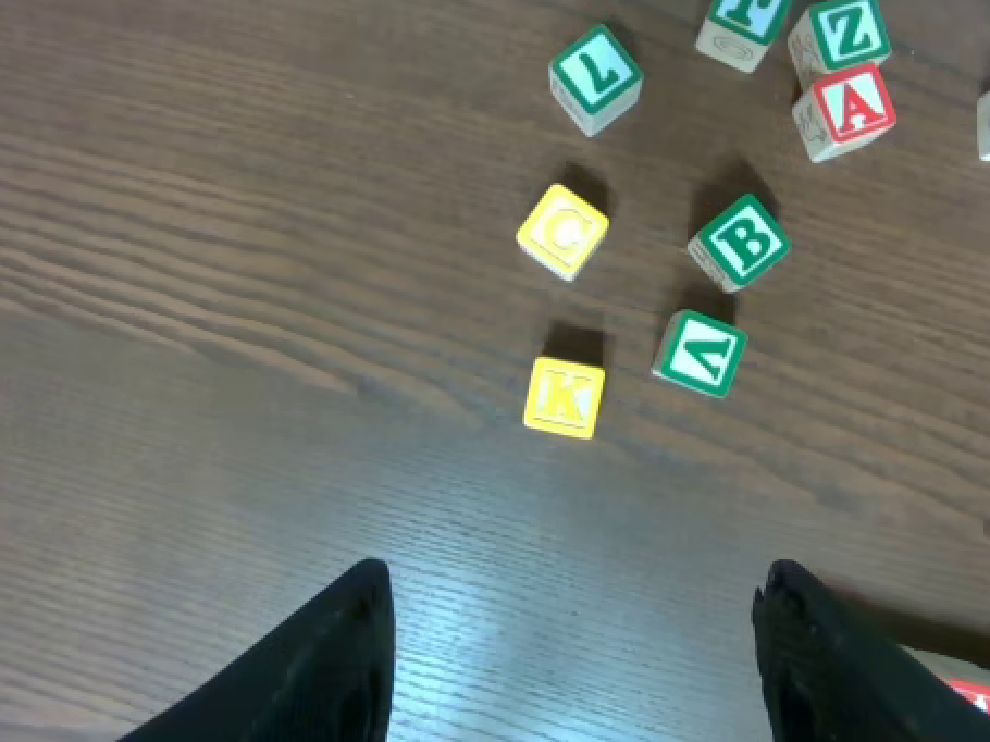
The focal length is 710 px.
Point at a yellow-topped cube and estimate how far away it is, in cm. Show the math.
Location: (562, 229)
Edge pixels: (541, 263), (584, 202)
Size in pixels = √((584 - 541)² + (263 - 202)²) = 75 px
Physical size ≈ 3.1 cm
Depth = focal length × physical size / size in pixels = 710 × 3.1 / 75 = 29.3 cm
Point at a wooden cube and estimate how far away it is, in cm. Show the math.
Location: (743, 25)
Edge pixels: (715, 3), (778, 32)
Size in pixels = √((778 - 715)² + (32 - 3)²) = 69 px
Physical size ≈ 3.0 cm
Depth = focal length × physical size / size in pixels = 710 × 3.0 / 69 = 30.9 cm
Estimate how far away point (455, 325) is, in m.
0.331
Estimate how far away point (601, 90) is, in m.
0.301
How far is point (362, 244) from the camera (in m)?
0.331
